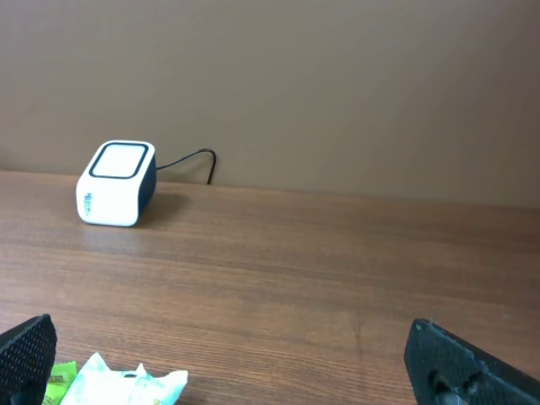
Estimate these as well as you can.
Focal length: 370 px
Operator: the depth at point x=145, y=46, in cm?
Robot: Looks like 53.8 cm.
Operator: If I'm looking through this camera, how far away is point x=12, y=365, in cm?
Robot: Roughly 7.1 cm.
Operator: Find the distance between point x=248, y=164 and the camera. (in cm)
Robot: About 61.4 cm from the camera.
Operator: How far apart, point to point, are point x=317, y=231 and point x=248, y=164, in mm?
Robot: approx 180 mm
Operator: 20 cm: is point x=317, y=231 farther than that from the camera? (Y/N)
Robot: Y
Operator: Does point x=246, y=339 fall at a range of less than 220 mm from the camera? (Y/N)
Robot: N
